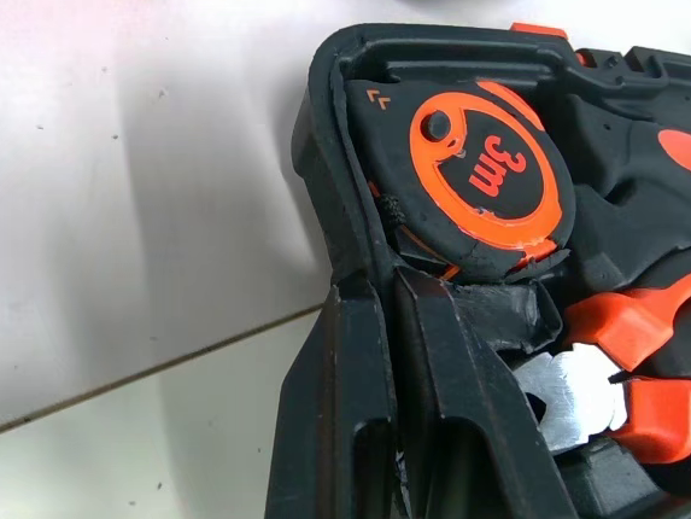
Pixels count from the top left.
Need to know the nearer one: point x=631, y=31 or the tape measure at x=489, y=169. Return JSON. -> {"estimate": "tape measure at x=489, y=169"}
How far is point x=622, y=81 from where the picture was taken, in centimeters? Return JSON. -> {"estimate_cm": 14.9}
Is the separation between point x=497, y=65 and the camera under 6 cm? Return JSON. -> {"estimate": false}
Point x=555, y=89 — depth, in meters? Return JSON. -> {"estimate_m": 0.150}
